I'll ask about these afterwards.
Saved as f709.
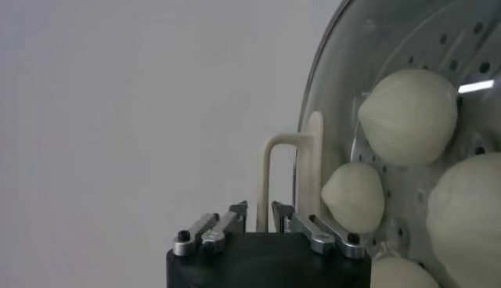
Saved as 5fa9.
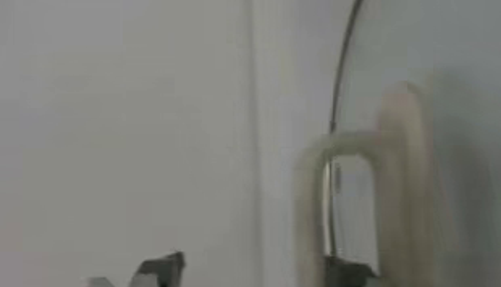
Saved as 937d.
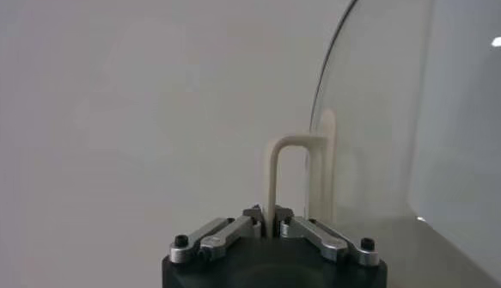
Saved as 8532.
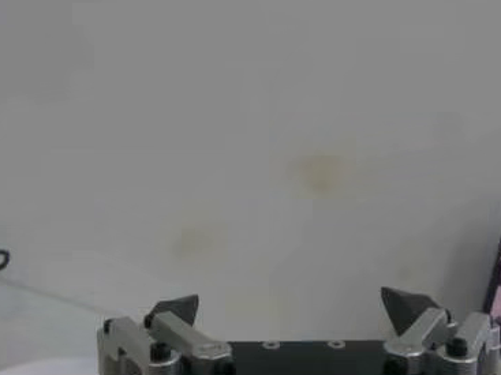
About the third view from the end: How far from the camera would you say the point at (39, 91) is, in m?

0.539 m

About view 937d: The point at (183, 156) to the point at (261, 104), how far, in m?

0.214 m

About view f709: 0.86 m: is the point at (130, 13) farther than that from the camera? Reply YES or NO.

NO

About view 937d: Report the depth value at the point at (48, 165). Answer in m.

0.688 m

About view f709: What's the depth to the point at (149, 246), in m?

0.539 m

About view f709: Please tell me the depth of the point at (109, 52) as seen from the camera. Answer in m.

0.516 m

